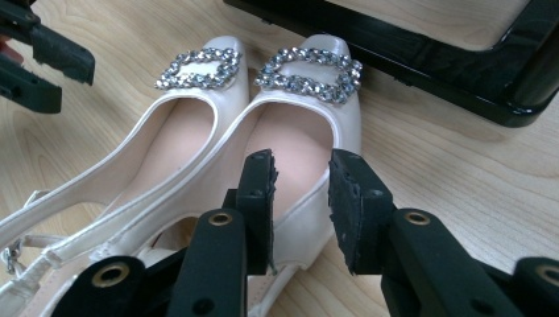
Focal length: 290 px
The camera depth at the spot at pixel 513,217 is 0.142 metres.
The estimated distance from the spot at pixel 299,185 to the spot at pixel 513,217 is 0.109 metres.
In camera coordinates, the spot at pixel 430,285 has a depth of 0.052 metres.
The distance from the camera to the spot at pixel 29,114 is 0.301 metres.
Judging by eye, the spot at pixel 299,185 is 0.170 metres from the camera.
Judging by eye, the spot at pixel 63,126 is 0.276 metres from the camera.
Between the spot at pixel 282,288 and the spot at pixel 481,32, the one that lies farther from the camera is the spot at pixel 481,32.
The distance of the spot at pixel 481,32 from the spot at pixel 29,114 is about 0.414 metres.
